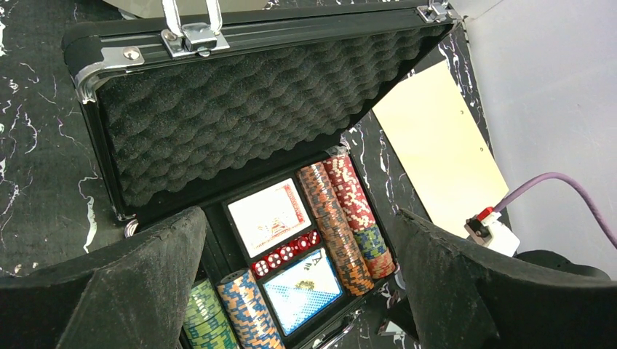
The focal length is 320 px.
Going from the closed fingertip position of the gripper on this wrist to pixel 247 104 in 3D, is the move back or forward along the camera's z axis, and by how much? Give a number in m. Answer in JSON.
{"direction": "forward", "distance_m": 0.087}

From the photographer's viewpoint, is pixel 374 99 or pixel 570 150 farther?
pixel 570 150

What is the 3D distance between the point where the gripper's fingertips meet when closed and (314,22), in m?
0.116

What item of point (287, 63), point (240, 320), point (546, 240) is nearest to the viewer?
point (287, 63)

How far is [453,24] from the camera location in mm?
268

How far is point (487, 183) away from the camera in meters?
0.632

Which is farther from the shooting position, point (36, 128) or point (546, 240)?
point (546, 240)

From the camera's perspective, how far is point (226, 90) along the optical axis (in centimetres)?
20.3

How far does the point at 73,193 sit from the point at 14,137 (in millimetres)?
71

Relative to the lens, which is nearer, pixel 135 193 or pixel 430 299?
pixel 430 299

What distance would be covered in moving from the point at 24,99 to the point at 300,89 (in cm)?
27.1

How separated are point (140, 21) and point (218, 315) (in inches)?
10.50

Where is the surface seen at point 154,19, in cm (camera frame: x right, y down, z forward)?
(-6.6, -7.1, 14.0)

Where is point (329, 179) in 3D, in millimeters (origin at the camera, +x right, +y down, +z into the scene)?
(36, 2, 425)

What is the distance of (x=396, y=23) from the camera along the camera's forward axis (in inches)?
8.79

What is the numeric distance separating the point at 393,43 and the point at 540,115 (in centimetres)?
58.4

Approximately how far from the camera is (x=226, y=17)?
0.505 ft

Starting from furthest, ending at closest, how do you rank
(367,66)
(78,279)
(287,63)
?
(367,66) → (287,63) → (78,279)

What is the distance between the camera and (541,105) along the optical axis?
2.176 ft

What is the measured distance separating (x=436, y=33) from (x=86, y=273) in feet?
1.021

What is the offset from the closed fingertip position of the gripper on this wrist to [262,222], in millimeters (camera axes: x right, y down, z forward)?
(-45, 35, 220)

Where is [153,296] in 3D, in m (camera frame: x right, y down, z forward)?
(-0.047, 0.037, 0.098)

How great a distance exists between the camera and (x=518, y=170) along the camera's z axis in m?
0.706

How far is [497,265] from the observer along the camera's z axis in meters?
0.079

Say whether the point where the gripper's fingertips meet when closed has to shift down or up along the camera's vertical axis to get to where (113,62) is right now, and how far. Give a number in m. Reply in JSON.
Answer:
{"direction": "up", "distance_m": 0.064}

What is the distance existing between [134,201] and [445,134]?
54.4 cm

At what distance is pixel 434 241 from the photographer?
4.03 inches
